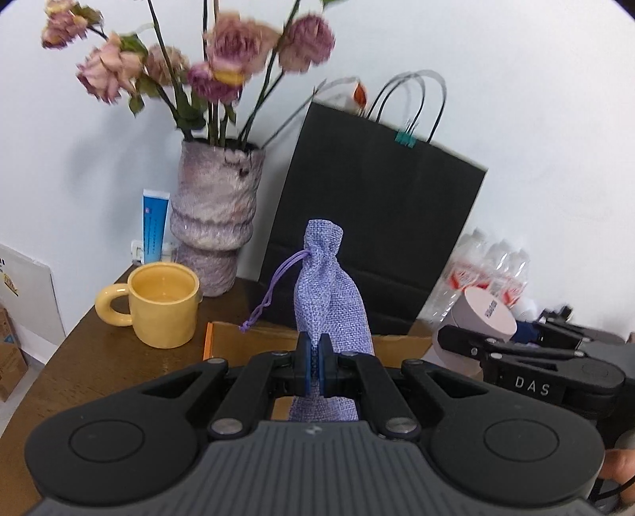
which one closer to camera, point <549, 256> or point <407, 190>? Tell me briefly.
That's point <407, 190>.
I'm wondering how far point <246, 110> is from point <398, 197>. Tell me briefly.
About 282 millimetres.
How far back from the lens is point <398, 197>? Tell me briefly.
Close to 371 millimetres.
what is distance between point <407, 190> and point <511, 245>
Tell me briefly.
Straight line: 346 millimetres.
